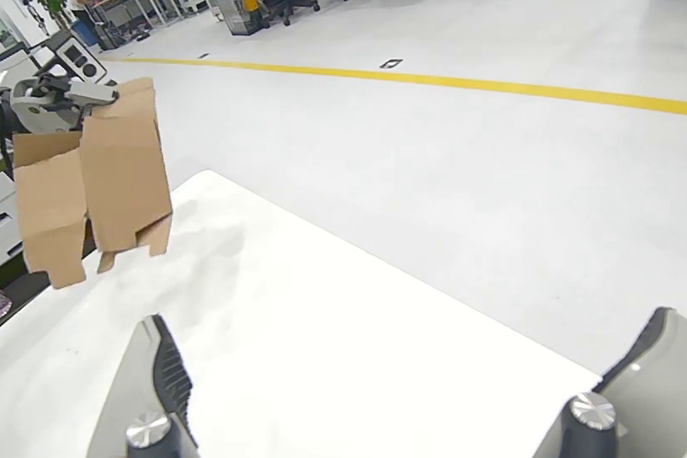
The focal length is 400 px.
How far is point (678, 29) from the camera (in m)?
1.935
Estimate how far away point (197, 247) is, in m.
0.588
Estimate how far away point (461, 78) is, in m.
2.025
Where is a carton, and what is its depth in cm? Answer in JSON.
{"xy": [99, 176], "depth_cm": 39.8}
